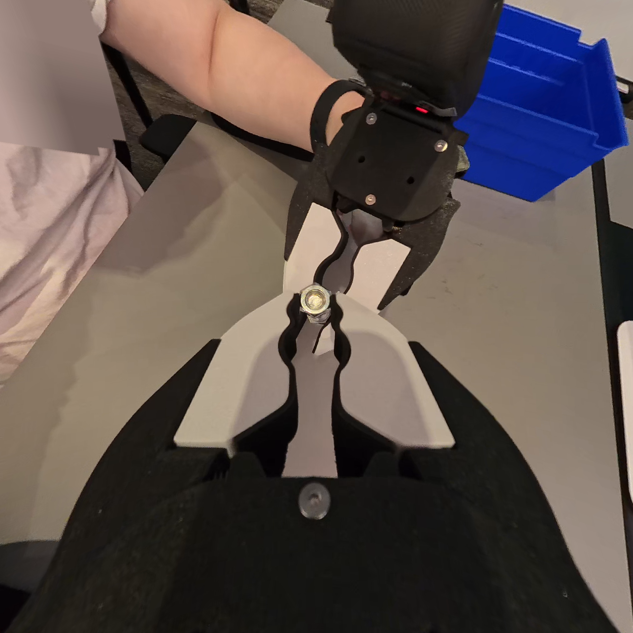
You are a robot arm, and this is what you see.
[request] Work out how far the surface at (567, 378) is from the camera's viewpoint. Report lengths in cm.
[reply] 29.8
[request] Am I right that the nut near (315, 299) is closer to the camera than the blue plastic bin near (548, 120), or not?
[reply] Yes
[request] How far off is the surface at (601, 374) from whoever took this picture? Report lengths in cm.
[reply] 30.5
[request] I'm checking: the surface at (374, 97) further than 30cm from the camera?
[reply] No
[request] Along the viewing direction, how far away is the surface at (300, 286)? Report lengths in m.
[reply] 0.174
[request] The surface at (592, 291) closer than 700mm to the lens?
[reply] Yes
